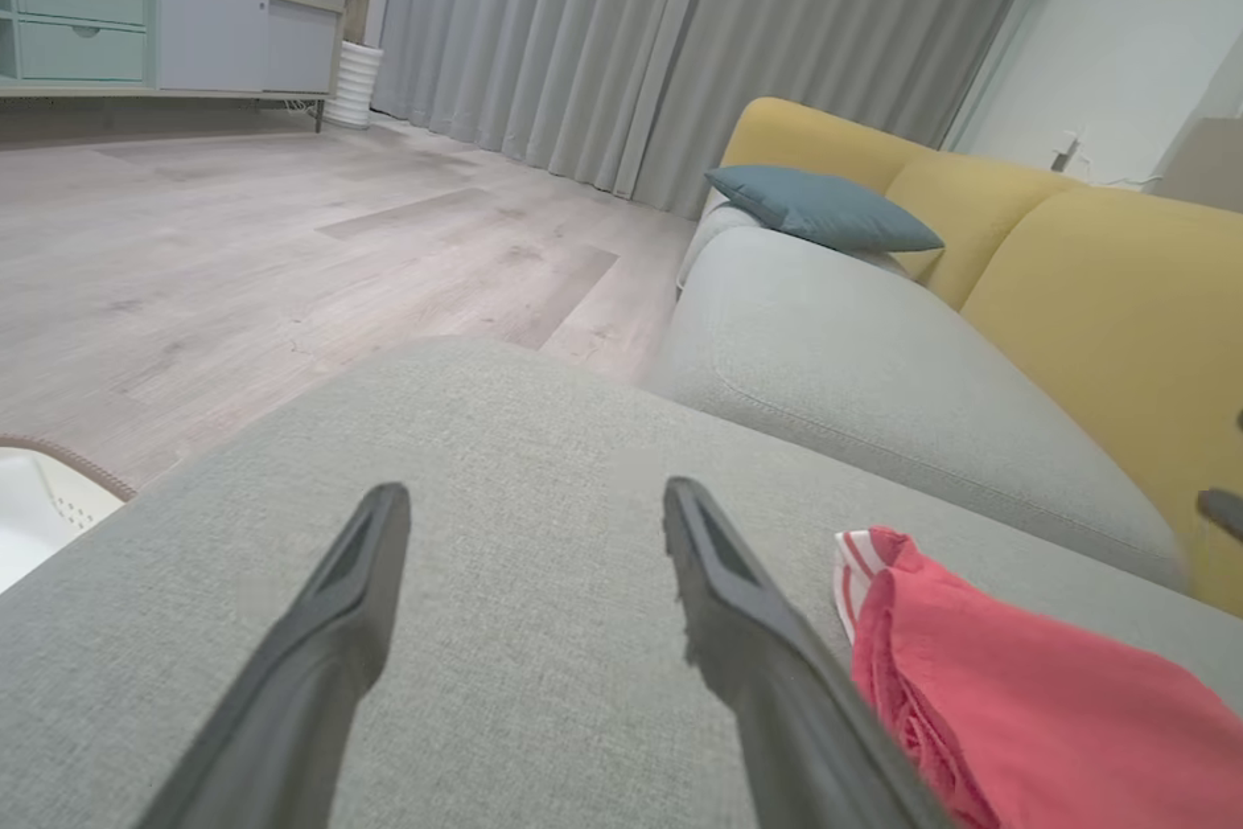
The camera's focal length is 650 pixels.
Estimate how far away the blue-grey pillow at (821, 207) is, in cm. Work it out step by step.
Actual size ≈ 63.8 cm
Opposite edges: (711, 170), (938, 248)
Apparent size = √((938 − 711)² + (248 − 170)²) = 240 px
Distance from the camera = focal length × actual size / apparent size = 650 × 63.8 / 240 = 172.8 cm
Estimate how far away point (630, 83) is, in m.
3.42
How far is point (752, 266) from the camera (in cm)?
111.9
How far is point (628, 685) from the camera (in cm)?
24.8
